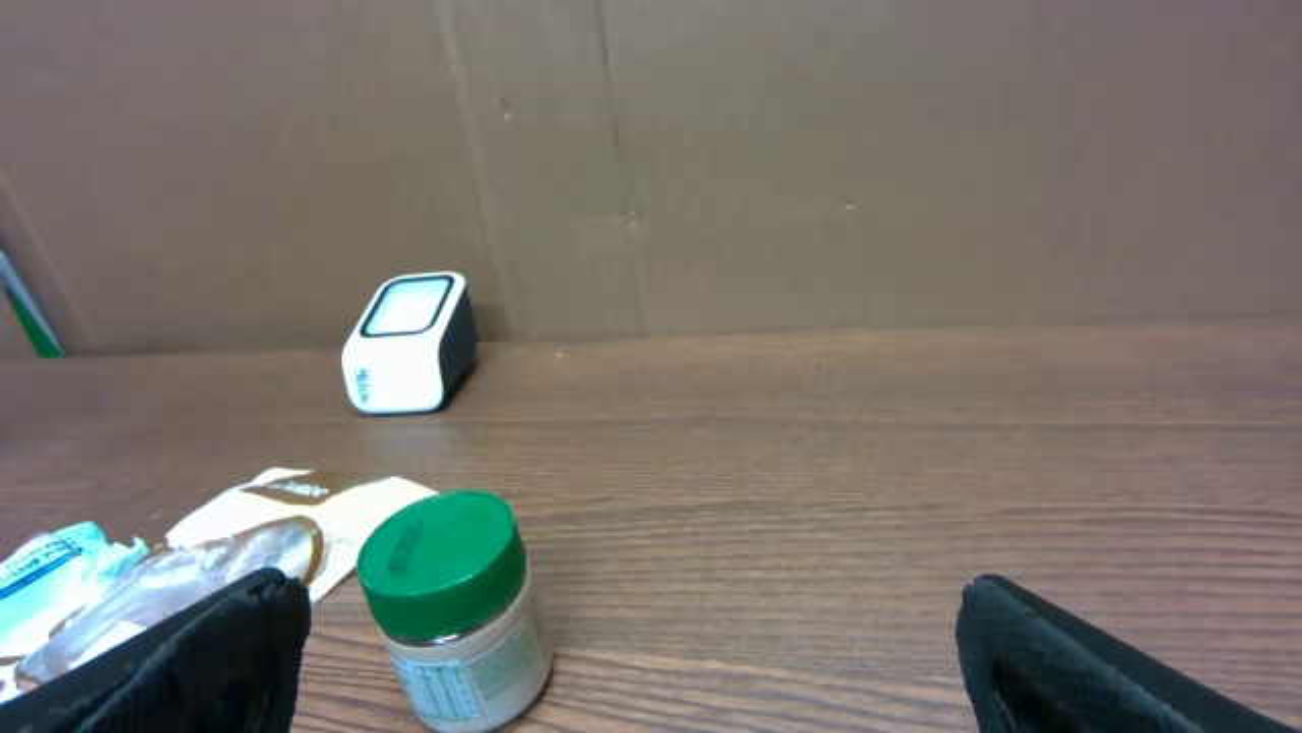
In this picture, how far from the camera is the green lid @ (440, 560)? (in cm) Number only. 26.3
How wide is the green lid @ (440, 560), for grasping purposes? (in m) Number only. 0.061
